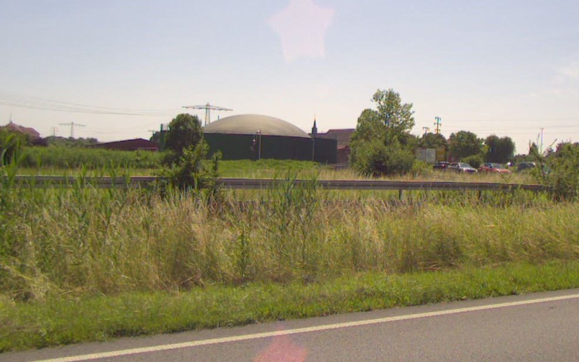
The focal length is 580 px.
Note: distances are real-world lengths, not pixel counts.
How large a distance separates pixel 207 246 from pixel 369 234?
3.04 meters

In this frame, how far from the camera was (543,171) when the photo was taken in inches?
1050

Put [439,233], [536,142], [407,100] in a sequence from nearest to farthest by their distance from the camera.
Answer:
[439,233], [536,142], [407,100]

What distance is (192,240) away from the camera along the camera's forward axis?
8410 mm

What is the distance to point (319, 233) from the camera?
942cm

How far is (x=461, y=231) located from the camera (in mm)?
11068

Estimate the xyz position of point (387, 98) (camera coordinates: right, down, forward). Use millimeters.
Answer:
(13108, -10658, 77159)

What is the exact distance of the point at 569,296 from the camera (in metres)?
7.30

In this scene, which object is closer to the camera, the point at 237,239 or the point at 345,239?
the point at 237,239

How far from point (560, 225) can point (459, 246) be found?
10.5 feet

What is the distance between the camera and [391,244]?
31.6ft

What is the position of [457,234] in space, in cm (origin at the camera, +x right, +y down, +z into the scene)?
(318, 98, 1078)

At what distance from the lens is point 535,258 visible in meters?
10.9

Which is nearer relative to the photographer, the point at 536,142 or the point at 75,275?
the point at 75,275

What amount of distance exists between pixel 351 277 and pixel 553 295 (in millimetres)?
2647

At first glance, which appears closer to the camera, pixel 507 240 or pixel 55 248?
pixel 55 248

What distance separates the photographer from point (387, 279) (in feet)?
24.7

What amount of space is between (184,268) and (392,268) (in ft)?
11.0

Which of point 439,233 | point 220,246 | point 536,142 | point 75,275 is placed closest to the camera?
point 75,275

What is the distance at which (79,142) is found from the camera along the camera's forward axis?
78.3 meters

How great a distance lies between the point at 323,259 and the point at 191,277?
218cm

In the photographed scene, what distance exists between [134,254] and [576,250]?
28.9 feet

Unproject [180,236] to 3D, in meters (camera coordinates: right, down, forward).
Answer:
(-1.51, 0.74, 8.18)
